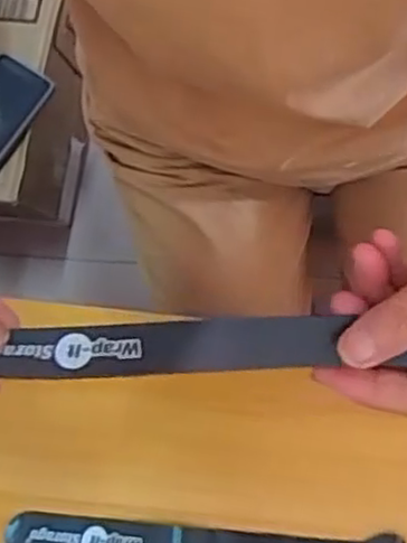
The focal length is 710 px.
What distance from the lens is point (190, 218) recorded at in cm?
48.7

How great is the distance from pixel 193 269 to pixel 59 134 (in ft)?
1.425

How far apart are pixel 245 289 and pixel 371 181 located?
0.119 m

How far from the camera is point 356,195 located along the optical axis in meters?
0.506

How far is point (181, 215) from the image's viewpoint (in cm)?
49.0

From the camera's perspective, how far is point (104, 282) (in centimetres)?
96.3

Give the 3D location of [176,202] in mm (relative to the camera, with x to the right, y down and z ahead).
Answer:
(-19, -48, 491)

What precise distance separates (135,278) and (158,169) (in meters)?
0.494

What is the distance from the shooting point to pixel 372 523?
0.372 metres

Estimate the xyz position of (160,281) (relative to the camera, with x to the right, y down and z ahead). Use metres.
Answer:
(-0.029, 0.005, 0.508)

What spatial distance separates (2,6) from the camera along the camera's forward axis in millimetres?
787

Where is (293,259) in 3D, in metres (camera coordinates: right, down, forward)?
(0.068, -0.009, 0.532)

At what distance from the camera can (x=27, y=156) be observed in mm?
779

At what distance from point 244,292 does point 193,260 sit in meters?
0.040

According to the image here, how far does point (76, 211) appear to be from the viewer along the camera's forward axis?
3.095 ft

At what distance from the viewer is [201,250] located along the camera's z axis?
484 mm

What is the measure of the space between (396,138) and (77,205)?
23.92 inches

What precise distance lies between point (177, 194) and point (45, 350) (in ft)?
0.756

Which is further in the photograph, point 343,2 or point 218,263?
point 218,263
